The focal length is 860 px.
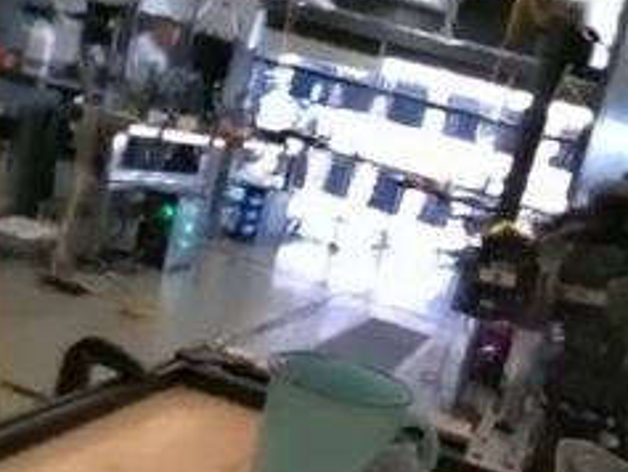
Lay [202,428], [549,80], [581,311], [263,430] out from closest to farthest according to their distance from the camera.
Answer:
[581,311] → [263,430] → [202,428] → [549,80]

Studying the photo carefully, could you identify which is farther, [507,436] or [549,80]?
[549,80]

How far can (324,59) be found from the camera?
5539mm

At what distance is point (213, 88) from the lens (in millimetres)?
5429

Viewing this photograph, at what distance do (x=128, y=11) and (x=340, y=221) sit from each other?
5.639 ft

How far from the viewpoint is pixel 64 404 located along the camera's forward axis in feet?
2.243

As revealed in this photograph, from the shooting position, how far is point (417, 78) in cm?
534.4

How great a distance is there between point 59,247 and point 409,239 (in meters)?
1.986

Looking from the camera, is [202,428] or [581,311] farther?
[202,428]

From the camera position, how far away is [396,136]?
5316 mm

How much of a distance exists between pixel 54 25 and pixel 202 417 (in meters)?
4.856

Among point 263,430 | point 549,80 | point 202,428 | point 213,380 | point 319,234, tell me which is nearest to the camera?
point 263,430

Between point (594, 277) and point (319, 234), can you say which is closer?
point (594, 277)

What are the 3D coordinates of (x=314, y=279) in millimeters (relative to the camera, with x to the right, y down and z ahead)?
(15, 274, 5243)

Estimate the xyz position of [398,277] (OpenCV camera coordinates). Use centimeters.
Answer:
(50.6, 24.6, 499.9)

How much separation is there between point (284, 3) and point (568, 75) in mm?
4429

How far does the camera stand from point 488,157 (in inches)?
201.28

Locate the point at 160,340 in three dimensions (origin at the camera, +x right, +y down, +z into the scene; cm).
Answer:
(-71.0, 50.0, 410.6)

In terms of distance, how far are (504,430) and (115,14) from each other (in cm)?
482.5

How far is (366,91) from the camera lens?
17.705 feet

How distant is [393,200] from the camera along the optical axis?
17.121 feet

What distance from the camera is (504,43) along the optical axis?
16.973 ft

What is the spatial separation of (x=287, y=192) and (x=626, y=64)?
4.242m
